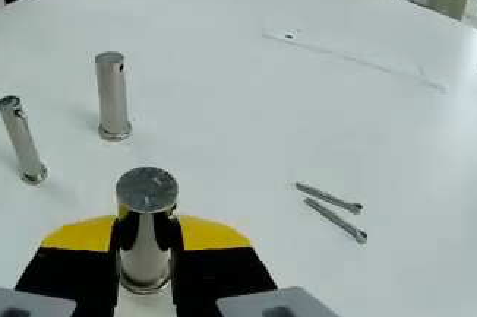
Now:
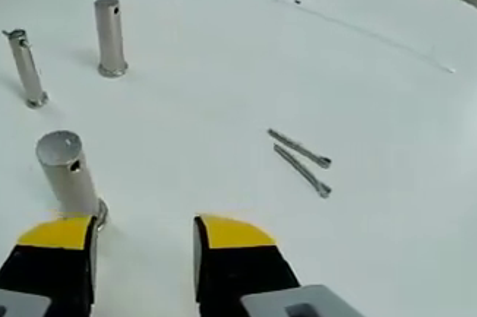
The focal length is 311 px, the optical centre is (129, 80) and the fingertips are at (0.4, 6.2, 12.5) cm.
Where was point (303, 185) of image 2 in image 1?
[340, 235]
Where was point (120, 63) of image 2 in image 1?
[124, 124]
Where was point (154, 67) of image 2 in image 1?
[158, 124]
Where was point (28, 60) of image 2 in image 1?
[24, 131]
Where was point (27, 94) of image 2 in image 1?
[22, 167]
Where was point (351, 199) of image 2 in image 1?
[385, 243]
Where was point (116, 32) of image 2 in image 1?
[120, 91]
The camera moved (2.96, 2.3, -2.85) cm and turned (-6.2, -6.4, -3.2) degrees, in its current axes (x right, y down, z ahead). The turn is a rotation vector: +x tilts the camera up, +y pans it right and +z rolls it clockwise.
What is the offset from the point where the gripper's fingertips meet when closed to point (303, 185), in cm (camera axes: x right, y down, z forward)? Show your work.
In image 1: (340, 235)
Lens distortion: too large to triangulate
Estimated depth ≈ 16.5 cm
Right of the camera ≈ 10.9 cm
Down from the camera ≈ 6.6 cm
Offset = (right, down, depth) − fingertips = (10.9, 6.6, 16.5) − (0.4, 6.2, 12.5) = (10.5, 0.4, 4.0) cm
Between the fingers? no
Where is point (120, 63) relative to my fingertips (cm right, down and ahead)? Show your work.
In image 1: (124, 124)
Lens distortion: small
Without the rotation = (124, 124) rotated by (6.2, 6.4, 3.2) degrees = (157, 91)
Disparity in x = 157 − 120 = 37 px
Pixels from centre = 157 − 129 = 28 px
Depth = (focal length × move right − pixels from centre × move ahead) ÷ disparity = (311 × 2.96 − 28 × (-2.85)) ÷ 37 = (920.56 − (-79.8)) ÷ 37 = 1000.36 ÷ 37 = 27.0 cm
Right of the camera = (x − centre x) × depth ÷ focal length = (120 − 129) × 27.0 ÷ 311 = -0.8 cm
Down from the camera = (y − centre y) × depth ÷ focal length = (63 − 80) × 27.0 ÷ 311 = -1.5 cm
Offset = (right, down, depth) − fingertips = (-0.8, -1.5, 27.0) − (0.4, 6.2, 12.5) = (-1.2, -7.7, 14.5) cm
Between the fingers? no
